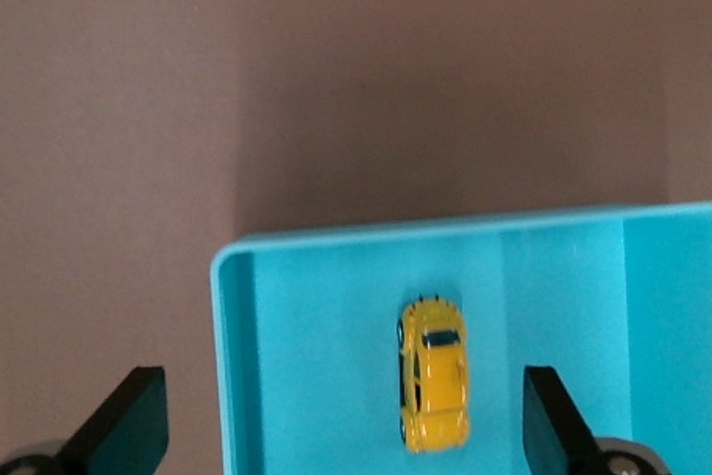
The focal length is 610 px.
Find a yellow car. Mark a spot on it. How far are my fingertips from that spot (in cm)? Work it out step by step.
Where the fingertips would meet: pixel (346, 377), depth ~ 16.4 cm
Yellow car: pixel (430, 325), depth ~ 40.1 cm
Ahead = object depth - fingertip depth = 40.1 - 16.4 = 23.7 cm
Right of the fingertips ~ 4.1 cm
Down from the fingertips ~ 5.5 cm
Straight-line distance = sqrt(ahead**2 + right**2 + down**2) = sqrt(23.7**2 + 4.1**2 + 5.5**2) = 24.7 cm
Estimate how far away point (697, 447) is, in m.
0.423
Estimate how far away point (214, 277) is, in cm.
30.7
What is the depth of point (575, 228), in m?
0.465
